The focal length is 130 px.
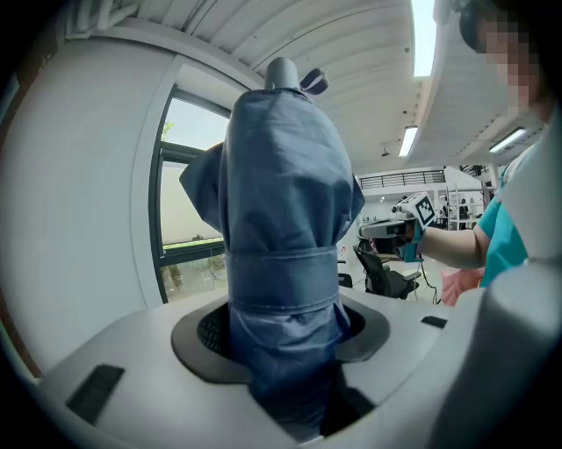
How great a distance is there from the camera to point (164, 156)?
77.7 centimetres

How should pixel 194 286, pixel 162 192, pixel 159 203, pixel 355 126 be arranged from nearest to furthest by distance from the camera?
pixel 159 203 → pixel 162 192 → pixel 194 286 → pixel 355 126

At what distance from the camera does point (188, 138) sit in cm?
95.6

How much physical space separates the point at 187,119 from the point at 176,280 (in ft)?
4.811

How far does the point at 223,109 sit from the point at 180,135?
2.052 feet

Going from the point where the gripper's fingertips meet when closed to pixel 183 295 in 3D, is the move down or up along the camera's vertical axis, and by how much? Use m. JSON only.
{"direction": "down", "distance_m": 0.600}

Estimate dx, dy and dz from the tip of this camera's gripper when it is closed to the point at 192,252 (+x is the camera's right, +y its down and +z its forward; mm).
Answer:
(-723, 190, 851)

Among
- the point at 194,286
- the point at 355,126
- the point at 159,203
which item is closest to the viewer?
the point at 159,203

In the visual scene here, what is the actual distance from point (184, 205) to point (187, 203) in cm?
2.9

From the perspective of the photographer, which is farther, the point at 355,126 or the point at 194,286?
the point at 355,126

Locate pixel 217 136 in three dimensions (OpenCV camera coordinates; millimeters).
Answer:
(-666, -918, 1188)

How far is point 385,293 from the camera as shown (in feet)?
3.753

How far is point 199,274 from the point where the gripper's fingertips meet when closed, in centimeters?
128.1

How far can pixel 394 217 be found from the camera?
0.283 meters

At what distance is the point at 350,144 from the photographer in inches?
101.17

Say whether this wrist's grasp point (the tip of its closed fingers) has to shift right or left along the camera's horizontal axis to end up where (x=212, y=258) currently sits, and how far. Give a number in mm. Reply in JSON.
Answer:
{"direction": "left", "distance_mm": 649}

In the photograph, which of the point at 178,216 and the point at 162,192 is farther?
the point at 178,216

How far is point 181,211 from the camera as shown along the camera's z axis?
1048mm

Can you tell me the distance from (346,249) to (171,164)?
380.0 centimetres

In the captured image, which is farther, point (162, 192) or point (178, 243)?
point (178, 243)

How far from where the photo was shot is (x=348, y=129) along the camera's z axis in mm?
2039

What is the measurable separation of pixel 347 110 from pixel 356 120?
0.344m

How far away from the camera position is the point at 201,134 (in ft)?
3.454

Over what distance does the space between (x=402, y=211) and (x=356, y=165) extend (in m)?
4.538

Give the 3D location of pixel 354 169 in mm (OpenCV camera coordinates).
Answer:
(2654, -1898, 4210)

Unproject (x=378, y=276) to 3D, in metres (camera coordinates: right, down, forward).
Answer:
(1.105, 0.609, 1.225)

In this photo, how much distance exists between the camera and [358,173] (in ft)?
14.827
